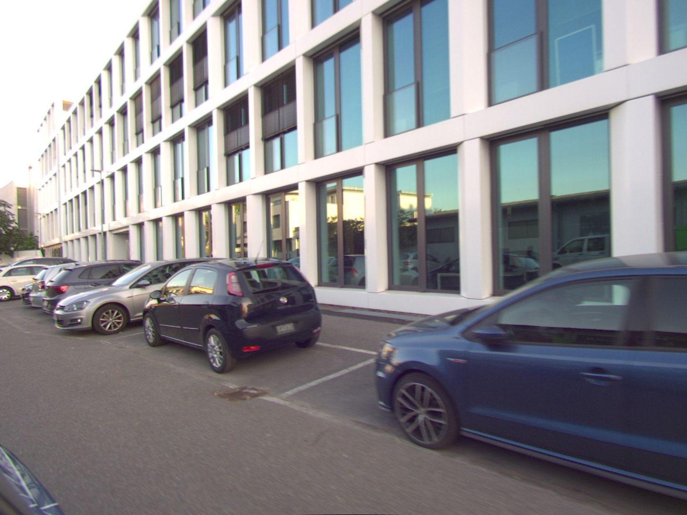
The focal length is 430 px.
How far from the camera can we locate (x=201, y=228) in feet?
59.9

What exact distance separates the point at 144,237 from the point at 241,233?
12191 mm

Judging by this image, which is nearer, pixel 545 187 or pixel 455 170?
pixel 545 187

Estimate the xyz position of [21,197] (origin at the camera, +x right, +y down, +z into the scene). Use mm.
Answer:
(-54026, -9798, 73300)

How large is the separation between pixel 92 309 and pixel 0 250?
32363 millimetres

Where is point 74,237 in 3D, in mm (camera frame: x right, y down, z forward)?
(-22220, -1576, 36044)

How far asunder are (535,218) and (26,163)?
291ft

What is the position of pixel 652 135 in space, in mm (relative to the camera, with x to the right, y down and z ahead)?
(4232, -1619, 5748)

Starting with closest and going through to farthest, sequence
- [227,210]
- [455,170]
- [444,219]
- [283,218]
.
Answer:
1. [455,170]
2. [283,218]
3. [227,210]
4. [444,219]

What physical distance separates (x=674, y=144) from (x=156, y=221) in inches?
841

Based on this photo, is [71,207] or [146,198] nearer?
[146,198]

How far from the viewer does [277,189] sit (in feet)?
43.2

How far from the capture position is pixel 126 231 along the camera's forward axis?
83.8 feet

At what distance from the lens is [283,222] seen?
13.3m

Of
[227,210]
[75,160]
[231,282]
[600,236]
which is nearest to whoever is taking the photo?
[231,282]

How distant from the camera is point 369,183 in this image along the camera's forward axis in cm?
989

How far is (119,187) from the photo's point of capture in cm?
2617

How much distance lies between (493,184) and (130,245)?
21.8m

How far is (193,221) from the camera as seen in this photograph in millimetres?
18059

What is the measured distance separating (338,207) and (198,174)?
9325mm

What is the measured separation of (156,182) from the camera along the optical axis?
73.2 feet

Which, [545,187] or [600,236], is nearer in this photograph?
[545,187]

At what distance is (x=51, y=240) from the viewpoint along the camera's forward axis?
46.1 meters
